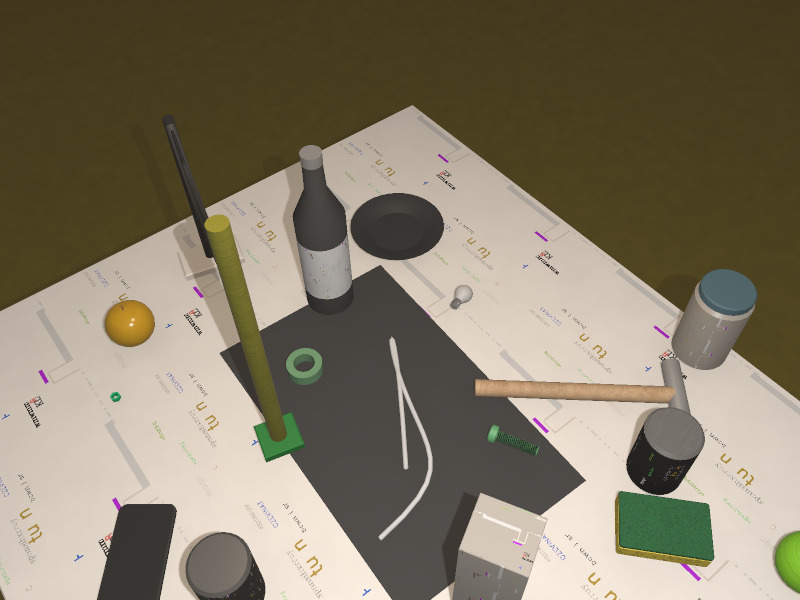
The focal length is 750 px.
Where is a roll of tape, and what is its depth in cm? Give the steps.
Location: (306, 375)
Edge pixels: (286, 366), (322, 366)
Size in the image = 322 - 286 = 36 px
Physical size ≈ 5.4 cm
Distance = focal length × physical size / size in the image = 750 × 5.4 / 36 = 112.5 cm
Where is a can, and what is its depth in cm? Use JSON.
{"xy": [664, 450], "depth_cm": 91.8}
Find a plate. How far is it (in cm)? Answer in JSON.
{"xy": [397, 226], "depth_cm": 131.1}
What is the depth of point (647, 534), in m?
0.936
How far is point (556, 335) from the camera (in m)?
1.164
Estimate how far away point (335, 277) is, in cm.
113.0
